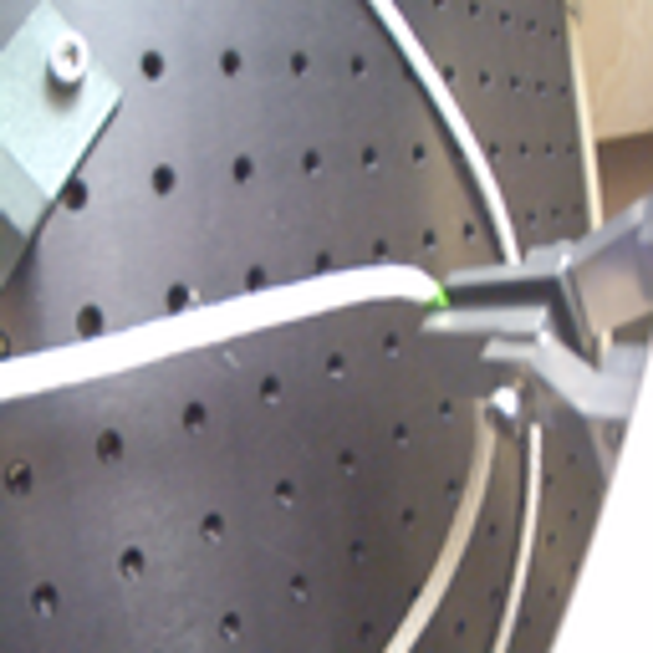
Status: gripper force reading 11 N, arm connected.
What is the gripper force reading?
11 N
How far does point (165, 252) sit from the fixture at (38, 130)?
Somewhere around 4.2 cm.
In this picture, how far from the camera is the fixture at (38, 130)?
Looks like 11.6 cm.
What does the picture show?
A grey gripper is at the end of a white cable with a green mark, above a dark board full of holes, with more pale cables nearby.
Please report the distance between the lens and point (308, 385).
Approximately 16.8 cm.
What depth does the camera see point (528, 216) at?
It's 24.7 cm away.
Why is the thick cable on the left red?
The thick cable on the left is white, not red.
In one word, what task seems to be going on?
Cabling
